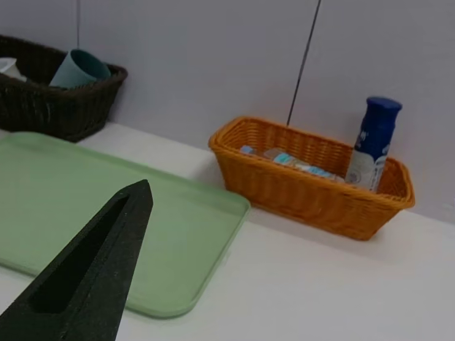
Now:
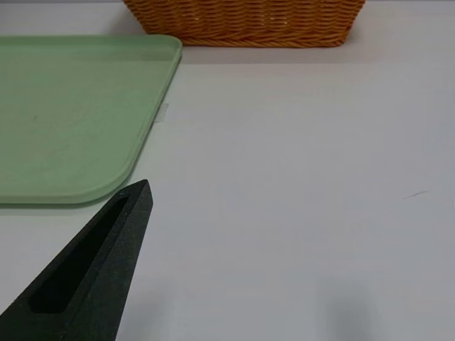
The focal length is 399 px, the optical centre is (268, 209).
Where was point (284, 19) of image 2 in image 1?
[329, 212]
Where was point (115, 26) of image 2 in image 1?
[201, 174]
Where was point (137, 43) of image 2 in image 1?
[217, 194]
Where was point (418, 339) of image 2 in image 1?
out of view
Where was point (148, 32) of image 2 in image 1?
[227, 188]
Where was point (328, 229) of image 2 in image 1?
out of view
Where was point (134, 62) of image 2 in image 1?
[212, 209]
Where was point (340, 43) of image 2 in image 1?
[366, 239]
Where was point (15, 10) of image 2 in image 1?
[131, 134]
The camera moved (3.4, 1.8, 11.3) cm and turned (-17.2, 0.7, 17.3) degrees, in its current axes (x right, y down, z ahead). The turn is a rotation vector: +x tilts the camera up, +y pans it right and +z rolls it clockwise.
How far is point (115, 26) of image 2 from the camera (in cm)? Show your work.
In image 1: (201, 174)
Lens distortion: small
With the camera's turn undone = (201, 174) rotated by (17.2, -0.7, -17.3) degrees = (165, 73)
Disparity in x = 165 − 115 = 50 px
Pixels from centre = 165 − 268 = -103 px
Depth = (focal length × move right − pixels from centre × move ahead) / disparity = (399 × 3.4 − (-103) × 11.3) / 50 = (1356.6 − (-1163.9)) / 50 = 2520.5 / 50 = 50.4 cm
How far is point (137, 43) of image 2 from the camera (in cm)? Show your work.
In image 1: (217, 194)
Lens distortion: small
With the camera's turn undone = (217, 194) rotated by (17.2, -0.7, -17.3) degrees = (188, 89)
Disparity in x = 188 − 137 = 51 px
Pixels from centre = 188 − 268 = -80 px
Depth = (focal length × move right − pixels from centre × move ahead) / disparity = (399 × 3.4 − (-80) × 11.3) / 51 = (1356.6 − (-904)) / 51 = 2260.6 / 51 = 44.3 cm
